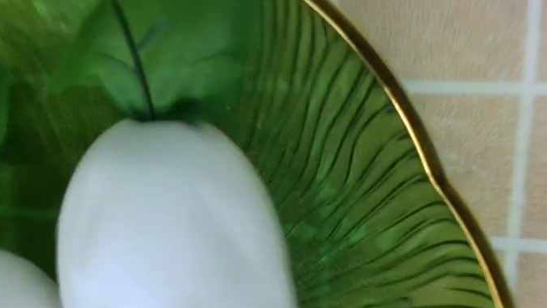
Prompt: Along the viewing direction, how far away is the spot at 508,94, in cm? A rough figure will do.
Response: ~19 cm

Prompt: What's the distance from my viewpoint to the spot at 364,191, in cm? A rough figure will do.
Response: ~19 cm

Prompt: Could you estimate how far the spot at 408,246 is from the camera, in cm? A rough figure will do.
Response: ~19 cm

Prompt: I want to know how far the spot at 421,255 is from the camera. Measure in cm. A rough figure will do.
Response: ~19 cm

